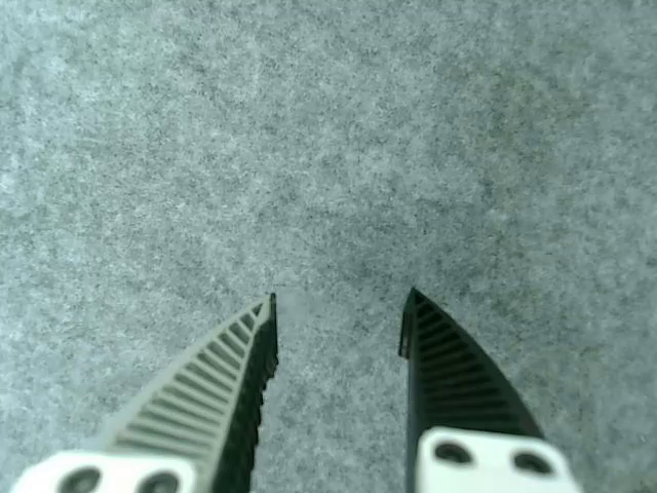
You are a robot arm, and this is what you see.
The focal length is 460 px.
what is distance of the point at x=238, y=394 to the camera 91 millimeters
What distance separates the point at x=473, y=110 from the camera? 182 millimeters
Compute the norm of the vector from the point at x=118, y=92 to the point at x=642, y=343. 232 millimeters
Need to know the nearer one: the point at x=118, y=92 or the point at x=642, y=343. the point at x=118, y=92
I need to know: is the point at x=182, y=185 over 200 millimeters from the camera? no
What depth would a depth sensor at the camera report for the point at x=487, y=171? 184 millimeters
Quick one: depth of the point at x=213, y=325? 179 millimeters
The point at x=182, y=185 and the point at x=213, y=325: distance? 54 millimeters
